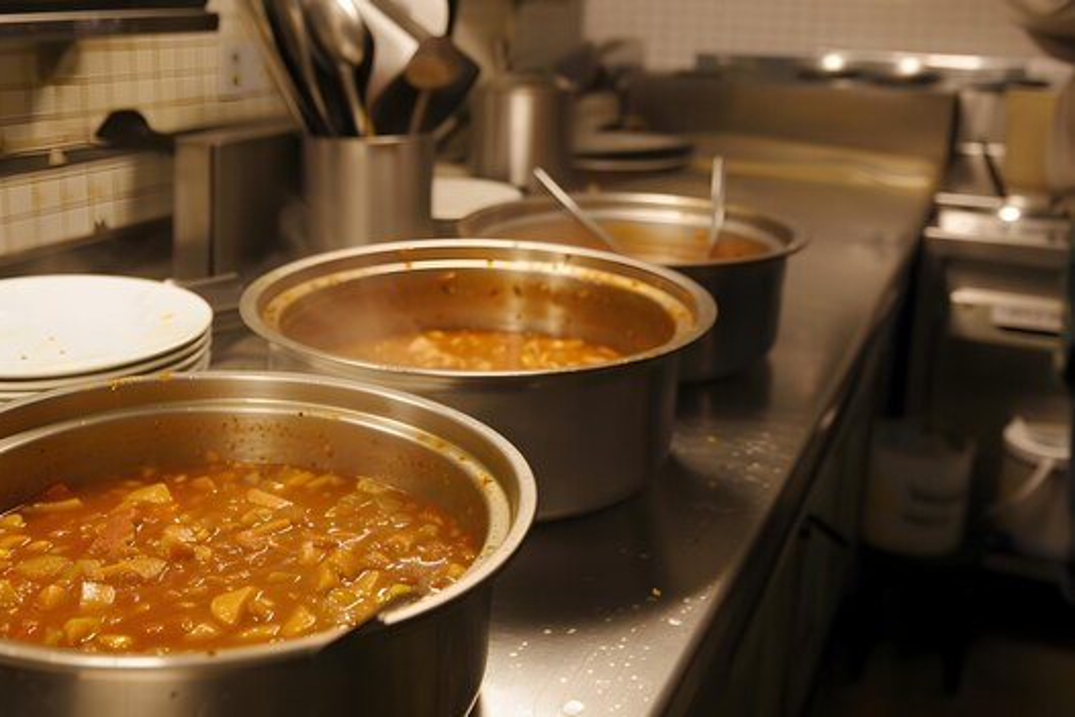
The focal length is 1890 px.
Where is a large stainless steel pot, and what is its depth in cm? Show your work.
Pixel: (505, 293)
Opposite edges: (256, 280), (673, 391)
Span in pixels = √((673 − 256)² + (391 − 280)²) = 432 px
Actual span ≈ 34.4 cm
Distance = focal length × actual span / span in pixels = 1890 × 34.4 / 432 = 150.5 cm
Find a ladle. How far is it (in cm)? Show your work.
Pixel: (716, 205)
Opposite edges: (708, 258), (720, 156)
Span in pixels = √((720 − 708)² + (258 − 156)²) = 103 px
Actual span ≈ 10.1 cm
Distance = focal length × actual span / span in pixels = 1890 × 10.1 / 103 = 185.3 cm
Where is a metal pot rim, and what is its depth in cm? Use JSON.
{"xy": [142, 660], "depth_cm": 97.5}
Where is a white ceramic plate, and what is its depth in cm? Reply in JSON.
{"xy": [43, 325], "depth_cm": 150.8}
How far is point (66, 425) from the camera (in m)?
1.24
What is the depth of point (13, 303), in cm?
154.2
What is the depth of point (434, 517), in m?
1.23
